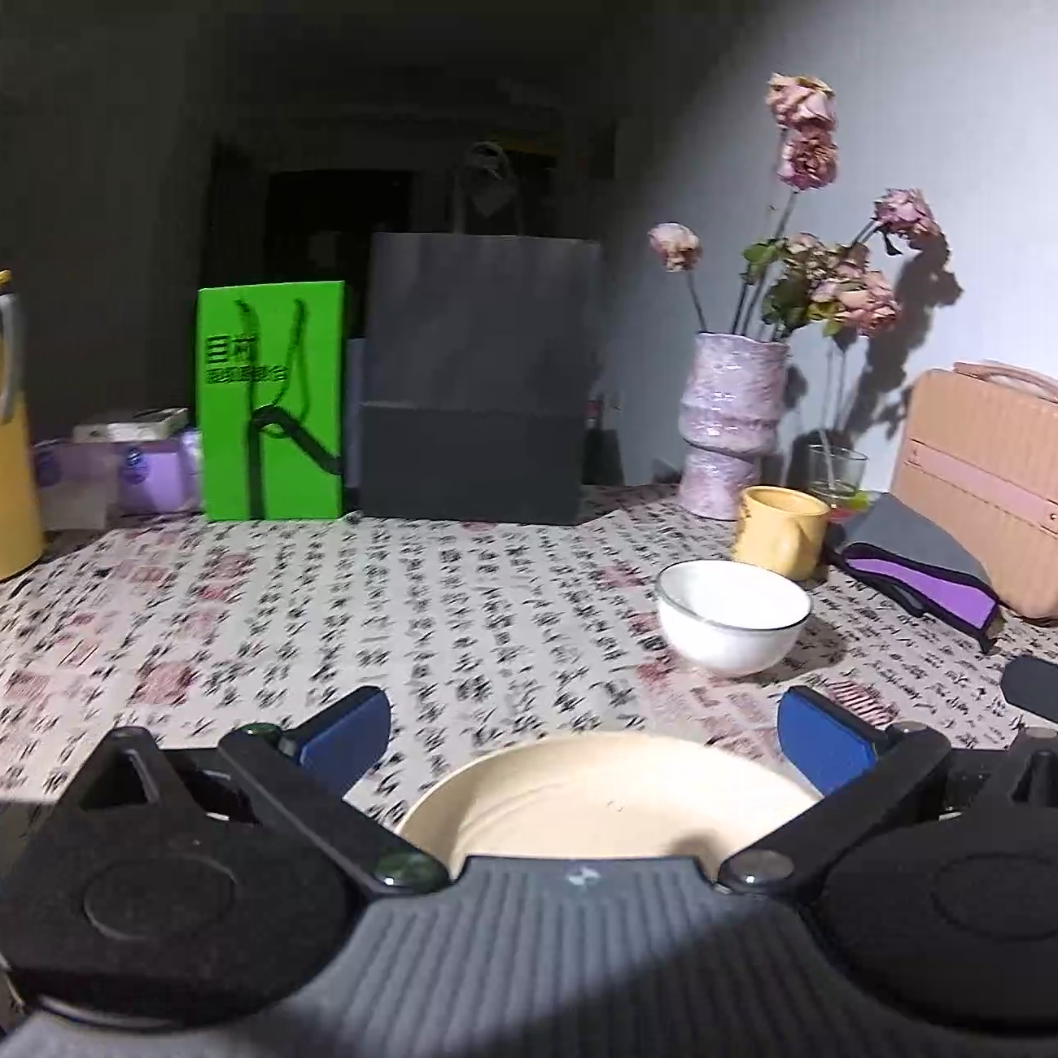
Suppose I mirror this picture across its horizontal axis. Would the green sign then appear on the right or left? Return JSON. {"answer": "left"}
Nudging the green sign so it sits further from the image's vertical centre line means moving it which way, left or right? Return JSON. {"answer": "left"}
